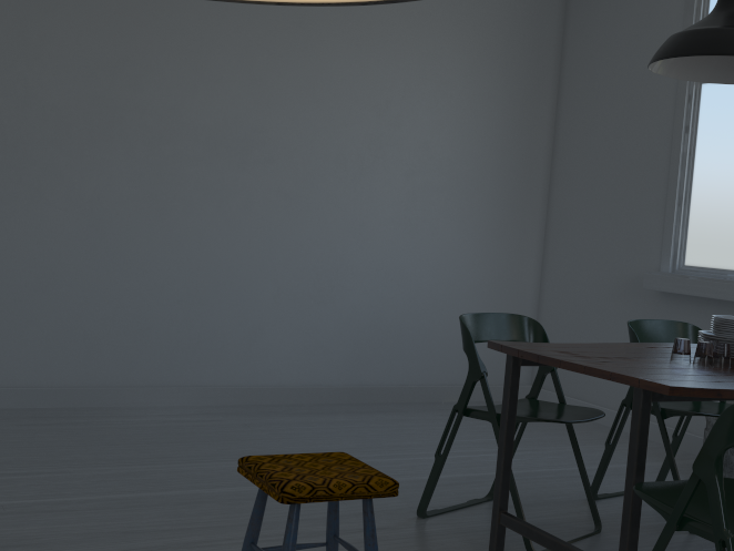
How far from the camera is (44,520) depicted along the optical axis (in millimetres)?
4282

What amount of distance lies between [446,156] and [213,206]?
6.42 ft

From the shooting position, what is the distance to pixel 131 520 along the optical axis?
4362mm

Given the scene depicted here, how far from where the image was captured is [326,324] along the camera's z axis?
7.45m

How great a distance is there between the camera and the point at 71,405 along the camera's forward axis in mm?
6633

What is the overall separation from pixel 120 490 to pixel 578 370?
7.88ft

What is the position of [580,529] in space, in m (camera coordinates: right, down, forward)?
(1.03, 1.22, 4.71)

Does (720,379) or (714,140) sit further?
(714,140)

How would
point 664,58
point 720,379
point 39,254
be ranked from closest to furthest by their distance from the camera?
1. point 720,379
2. point 664,58
3. point 39,254

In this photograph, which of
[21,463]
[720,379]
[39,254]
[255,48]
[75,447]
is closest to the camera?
[720,379]

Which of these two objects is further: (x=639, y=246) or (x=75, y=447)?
(x=639, y=246)

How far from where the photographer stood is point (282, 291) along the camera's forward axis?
7.27 meters

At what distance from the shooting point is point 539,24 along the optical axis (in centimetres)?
812

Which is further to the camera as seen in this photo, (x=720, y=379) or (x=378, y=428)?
(x=378, y=428)

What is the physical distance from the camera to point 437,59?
7696mm

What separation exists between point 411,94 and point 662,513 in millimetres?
5090

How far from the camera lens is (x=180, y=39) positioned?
6.77m

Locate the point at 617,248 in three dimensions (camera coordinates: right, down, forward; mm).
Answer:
(1933, -206, 7502)

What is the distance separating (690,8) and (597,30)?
3.39 ft

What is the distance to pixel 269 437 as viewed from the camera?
6.19 m

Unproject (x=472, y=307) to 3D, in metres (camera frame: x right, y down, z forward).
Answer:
(0.87, 0.26, 8.05)

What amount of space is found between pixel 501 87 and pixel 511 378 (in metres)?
4.46

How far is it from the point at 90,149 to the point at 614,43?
4.05m
